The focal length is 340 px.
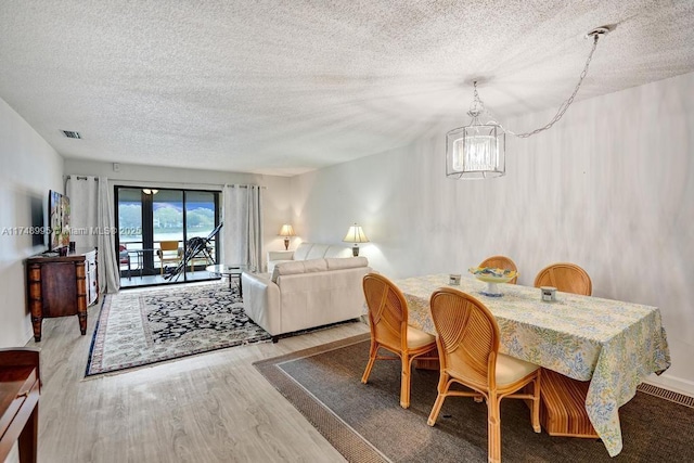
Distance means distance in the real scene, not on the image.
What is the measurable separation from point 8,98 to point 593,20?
4415mm

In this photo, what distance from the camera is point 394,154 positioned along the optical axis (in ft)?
16.8

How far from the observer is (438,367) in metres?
2.89

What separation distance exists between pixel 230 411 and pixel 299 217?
5.68 m

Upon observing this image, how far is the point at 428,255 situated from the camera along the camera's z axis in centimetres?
459

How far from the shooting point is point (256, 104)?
10.2 feet

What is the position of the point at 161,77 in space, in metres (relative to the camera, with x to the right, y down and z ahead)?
(-1.39, -1.15, 2.51)

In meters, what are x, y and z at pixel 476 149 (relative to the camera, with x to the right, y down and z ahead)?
(1.00, -0.64, 2.60)

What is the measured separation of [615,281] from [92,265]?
19.4 ft

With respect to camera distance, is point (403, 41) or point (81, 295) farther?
point (81, 295)

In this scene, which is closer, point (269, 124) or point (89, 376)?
point (89, 376)

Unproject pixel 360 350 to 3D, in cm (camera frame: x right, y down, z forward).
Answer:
(14, 119, 336)

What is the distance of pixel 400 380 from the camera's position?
2758 mm

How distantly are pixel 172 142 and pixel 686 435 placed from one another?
18.5 ft

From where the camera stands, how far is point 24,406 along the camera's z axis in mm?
1296

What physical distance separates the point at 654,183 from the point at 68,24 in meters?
4.12

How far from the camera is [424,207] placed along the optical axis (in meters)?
4.64

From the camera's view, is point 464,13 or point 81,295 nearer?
point 464,13

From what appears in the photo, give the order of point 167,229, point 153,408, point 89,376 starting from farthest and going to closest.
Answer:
point 167,229 > point 89,376 > point 153,408

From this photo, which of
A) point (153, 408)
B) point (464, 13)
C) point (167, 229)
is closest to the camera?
point (464, 13)

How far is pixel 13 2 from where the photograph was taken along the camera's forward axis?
164cm

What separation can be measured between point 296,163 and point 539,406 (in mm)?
5216

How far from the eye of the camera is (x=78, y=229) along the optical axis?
5.85m
